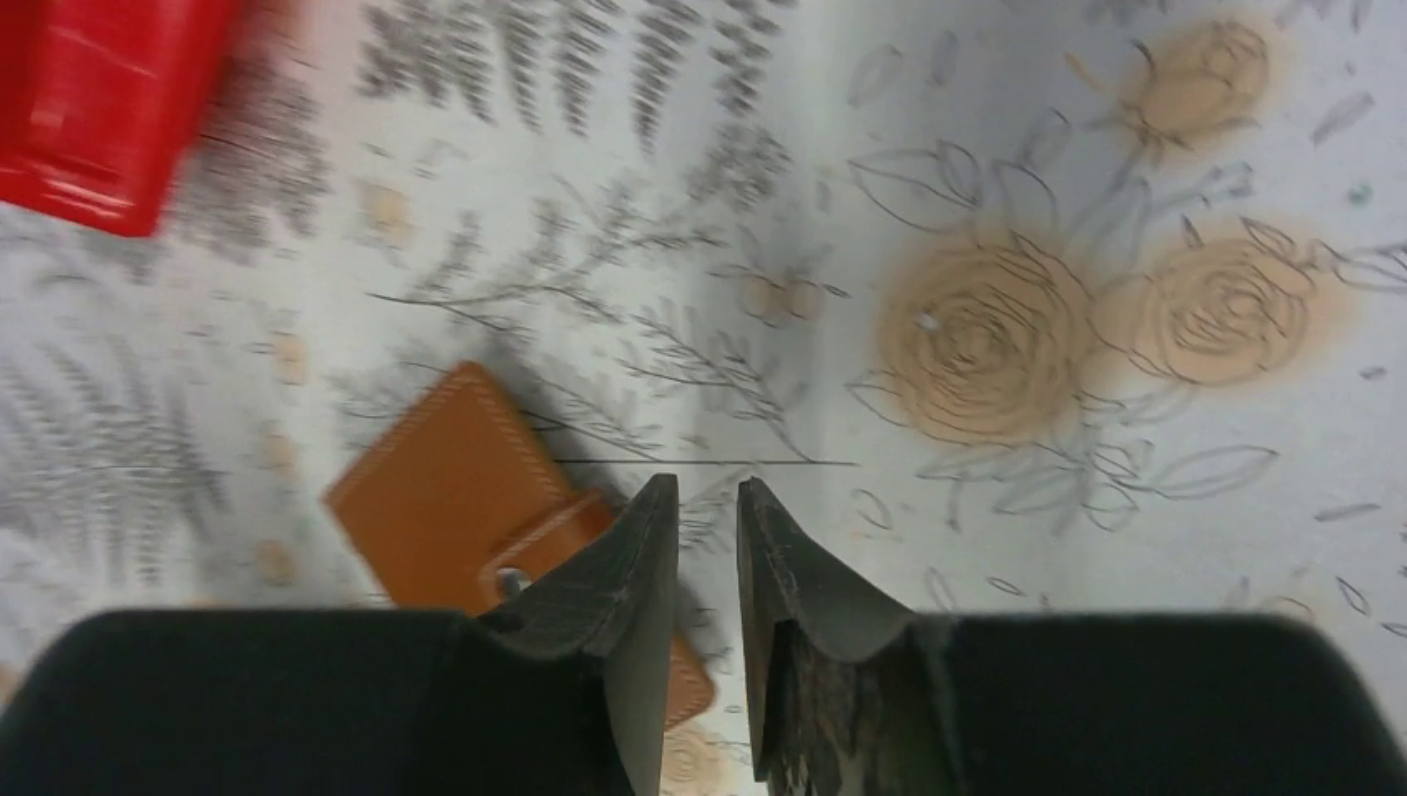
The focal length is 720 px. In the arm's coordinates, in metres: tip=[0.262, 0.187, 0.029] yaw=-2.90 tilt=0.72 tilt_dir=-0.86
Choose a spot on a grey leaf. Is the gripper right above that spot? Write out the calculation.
Grey leaf: pixel (1228, 468)
Spot straight below the gripper: (743, 461)
Error right in the picture ≈ 0.096 m
Error up in the picture ≈ 0.009 m
Picture right, in the arm's axes = (cos(yaw), sin(yaw)) = (cos(-2.90), sin(-2.90)) = (-0.971, -0.239)
Picture up, in the arm's axes = (-sin(yaw), cos(yaw)) = (0.239, -0.971)
Move = error right × picture right + error up × picture up = 0.096 × (-0.971, -0.239) + 0.009 × (0.239, -0.971) = (-0.091, -0.032) m
Target = tip + move = (0.262, 0.187) + (-0.091, -0.032) = (0.171, 0.155) m
Distance to move = √((-0.091)² + (-0.032)²) = 0.096 m
Lined up (within 0.02 m)? 0.096 ≥ 0.02, so no
